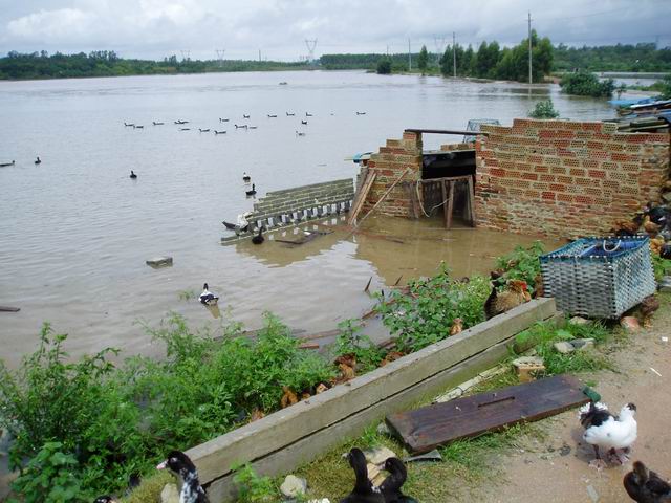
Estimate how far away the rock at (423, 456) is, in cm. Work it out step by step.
Endpoints: (403, 459), (442, 456)
True span ≈ 28.8 cm
Apparent span = √((442 − 403)² + (459 − 456)²) = 39 px
Focal length ≈ 590 px
Depth = focal length × true span / apparent span = 590 × 28.8 / 39 = 435.7 cm
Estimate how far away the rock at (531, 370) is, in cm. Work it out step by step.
Endpoints: (516, 373), (543, 361)
True span ≈ 27.5 cm
Apparent span = √((543 − 516)² + (373 − 361)²) = 30 px
Depth = focal length × true span / apparent span = 590 × 27.5 / 30 = 540.8 cm
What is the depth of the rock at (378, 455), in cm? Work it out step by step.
Endpoints: (368, 462), (394, 452)
True span ≈ 20.9 cm
Apparent span = √((394 − 368)² + (462 − 452)²) = 28 px
Depth = focal length × true span / apparent span = 590 × 20.9 / 28 = 440.4 cm
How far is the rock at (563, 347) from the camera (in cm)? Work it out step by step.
Endpoints: (553, 347), (574, 347)
True span ≈ 20.2 cm
Apparent span = 574 − 553 = 21 px
Depth = focal length × true span / apparent span = 590 × 20.2 / 21 = 567.5 cm
